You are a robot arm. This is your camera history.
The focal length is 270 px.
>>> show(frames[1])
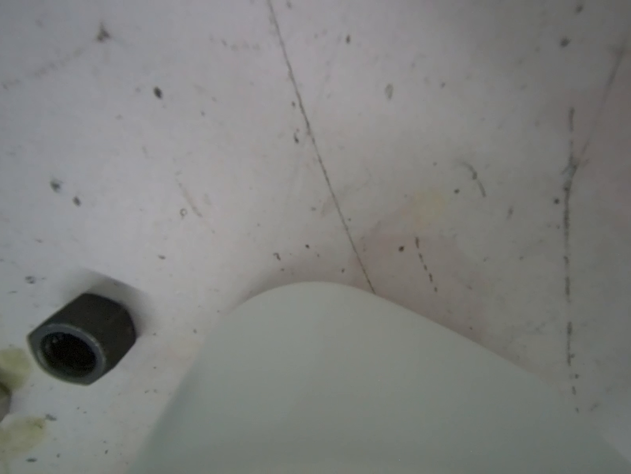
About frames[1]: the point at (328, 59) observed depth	7 centimeters
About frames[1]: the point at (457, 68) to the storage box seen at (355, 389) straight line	8 centimeters
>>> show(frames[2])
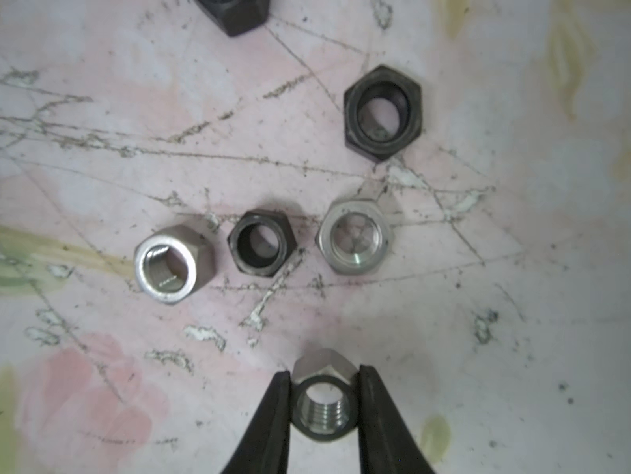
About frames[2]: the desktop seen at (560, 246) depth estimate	9 centimeters
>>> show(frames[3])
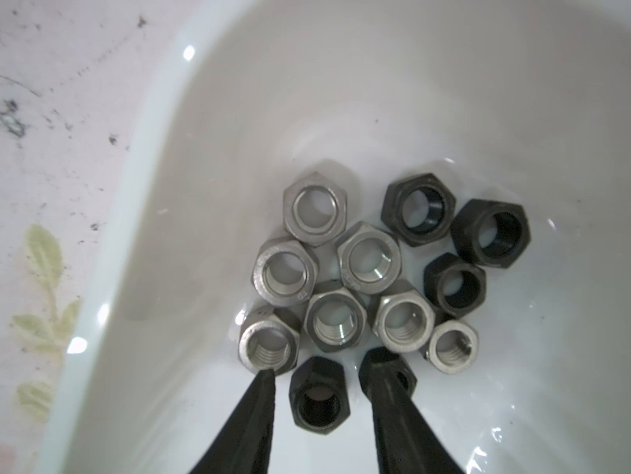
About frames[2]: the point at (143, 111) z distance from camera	10 centimeters
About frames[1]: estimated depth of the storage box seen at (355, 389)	6 centimeters
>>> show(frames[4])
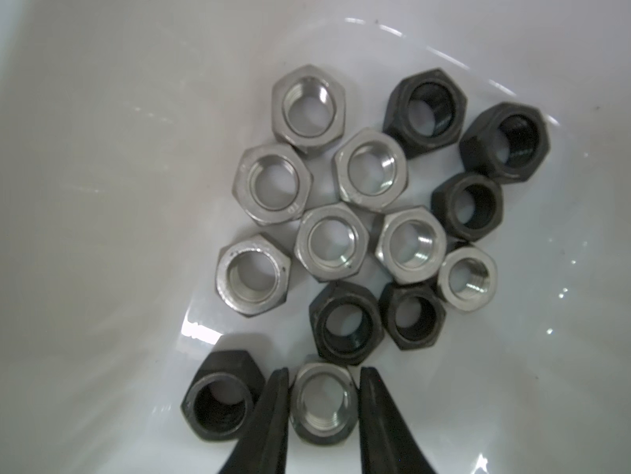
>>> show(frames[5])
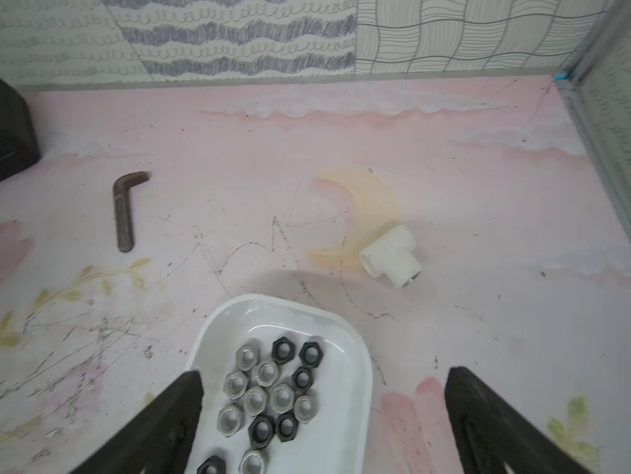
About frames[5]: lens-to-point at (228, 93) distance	55 centimeters
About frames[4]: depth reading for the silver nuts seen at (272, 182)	10 centimeters
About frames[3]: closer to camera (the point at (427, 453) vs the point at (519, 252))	the point at (427, 453)
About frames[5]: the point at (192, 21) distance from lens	49 centimeters
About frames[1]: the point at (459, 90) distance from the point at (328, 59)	4 centimeters
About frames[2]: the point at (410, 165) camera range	9 centimeters
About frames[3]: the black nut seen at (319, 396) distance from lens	12 centimeters
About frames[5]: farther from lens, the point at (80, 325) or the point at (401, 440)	the point at (80, 325)
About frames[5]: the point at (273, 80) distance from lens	57 centimeters
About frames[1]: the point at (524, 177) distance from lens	8 centimeters
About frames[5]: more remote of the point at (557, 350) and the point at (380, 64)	the point at (380, 64)
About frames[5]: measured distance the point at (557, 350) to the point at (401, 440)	21 centimeters
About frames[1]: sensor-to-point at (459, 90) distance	7 centimeters
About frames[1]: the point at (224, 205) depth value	8 centimeters
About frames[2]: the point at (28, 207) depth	11 centimeters
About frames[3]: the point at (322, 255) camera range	11 centimeters
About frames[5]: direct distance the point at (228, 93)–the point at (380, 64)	32 centimeters
